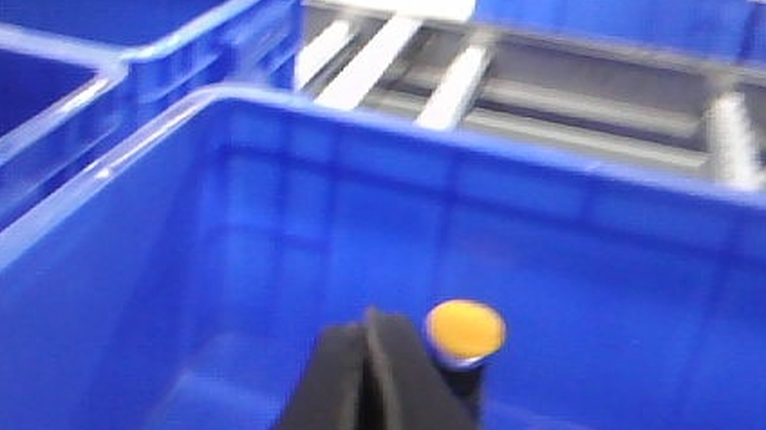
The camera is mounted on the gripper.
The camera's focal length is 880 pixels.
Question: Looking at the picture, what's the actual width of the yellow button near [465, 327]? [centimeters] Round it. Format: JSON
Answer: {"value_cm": 4}

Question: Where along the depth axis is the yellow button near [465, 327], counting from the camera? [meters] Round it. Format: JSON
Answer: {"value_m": 0.42}

